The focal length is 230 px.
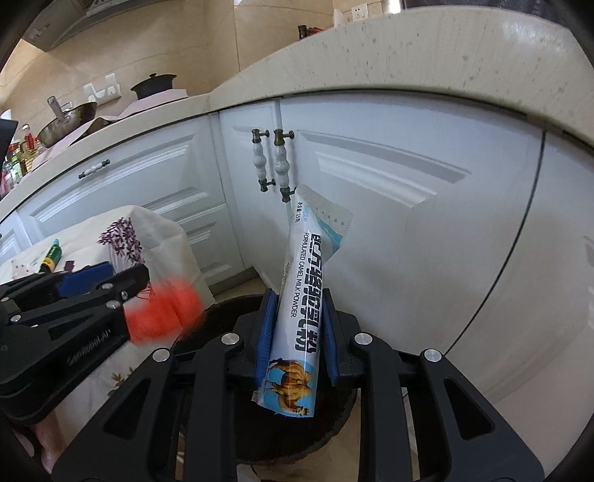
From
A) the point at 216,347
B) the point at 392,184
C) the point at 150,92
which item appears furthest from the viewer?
the point at 150,92

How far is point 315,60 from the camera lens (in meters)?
0.170

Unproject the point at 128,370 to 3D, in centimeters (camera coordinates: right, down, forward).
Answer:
(-19.1, 14.9, 17.3)

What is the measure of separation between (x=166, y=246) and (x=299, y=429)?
0.415 metres

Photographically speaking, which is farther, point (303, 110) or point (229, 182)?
point (229, 182)

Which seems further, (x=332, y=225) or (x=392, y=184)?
(x=392, y=184)

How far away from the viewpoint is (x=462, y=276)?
16.2cm

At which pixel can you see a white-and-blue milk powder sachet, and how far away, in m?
(308, 267), 0.110 m

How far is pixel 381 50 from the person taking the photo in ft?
0.368

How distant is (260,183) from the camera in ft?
1.329

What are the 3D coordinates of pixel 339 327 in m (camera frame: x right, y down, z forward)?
(0.017, 0.036, 0.087)

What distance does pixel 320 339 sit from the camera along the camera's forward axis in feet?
0.316

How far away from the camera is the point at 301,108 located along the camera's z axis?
0.266m

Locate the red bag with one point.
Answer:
(163, 312)

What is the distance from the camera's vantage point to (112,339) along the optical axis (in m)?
0.066

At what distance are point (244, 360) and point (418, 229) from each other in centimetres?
18.7

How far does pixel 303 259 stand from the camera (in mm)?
113

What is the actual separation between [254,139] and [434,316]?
0.367 meters

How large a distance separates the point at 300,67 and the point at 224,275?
0.837 m
